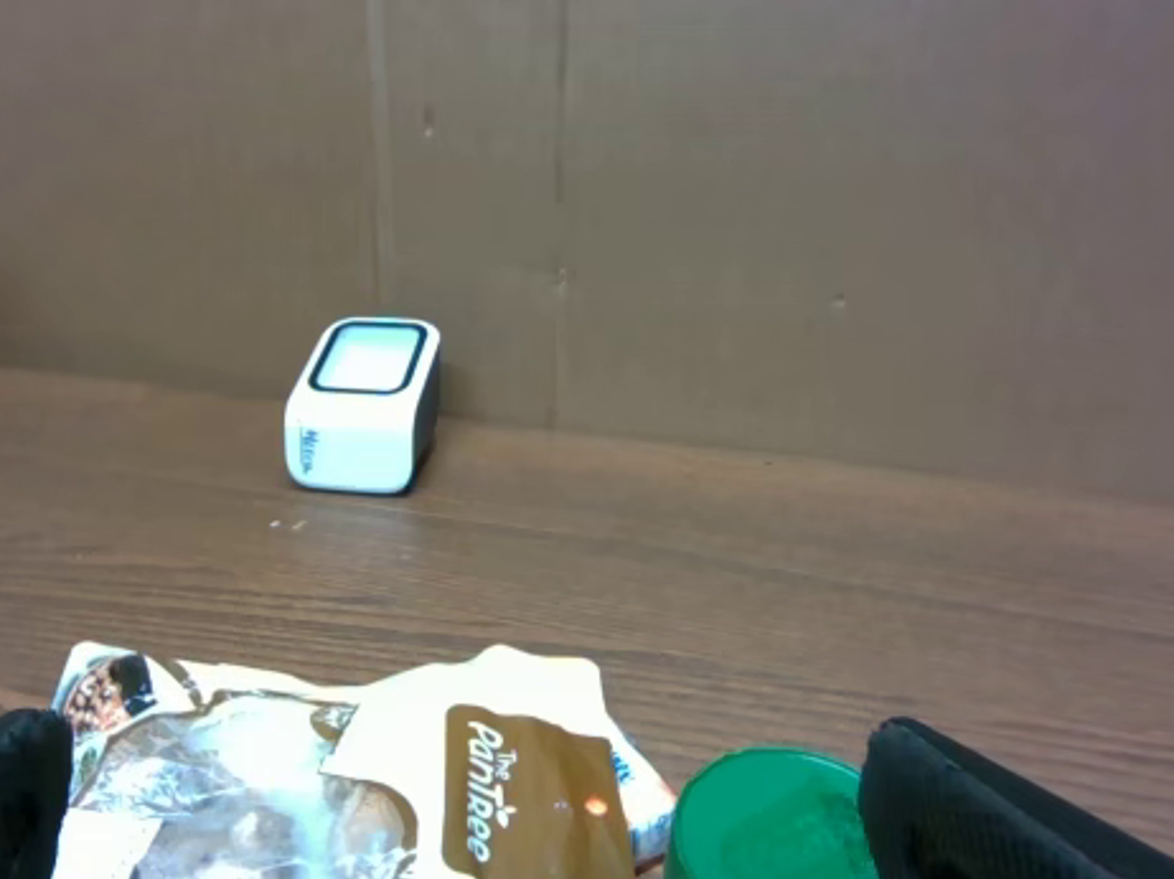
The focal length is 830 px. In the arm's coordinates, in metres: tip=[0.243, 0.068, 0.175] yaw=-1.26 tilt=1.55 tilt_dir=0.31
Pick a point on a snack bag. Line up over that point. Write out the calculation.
Snack bag: pixel (435, 791)
Where the gripper would land: below the picture
Gap right in the picture: about -0.014 m
Gap up in the picture: about 0.130 m
Picture right, in the arm's axes = (cos(yaw), sin(yaw)) = (cos(-1.26), sin(-1.26)) = (0.306, -0.952)
Picture up, in the arm's axes = (-sin(yaw), cos(yaw)) = (0.952, 0.306)
Move = gap right * picture right + gap up * picture up = -0.014 * (0.306, -0.952) + 0.130 * (0.952, 0.306) = (0.119, 0.053) m
Goal = tip + move = (0.243, 0.068) + (0.119, 0.053) = (0.362, 0.121) m
Distance to move = sqrt(0.119^2 + 0.053^2) = 0.130 m
Lined up before the move (within 0.02 m)? 0.130 >= 0.02, so no
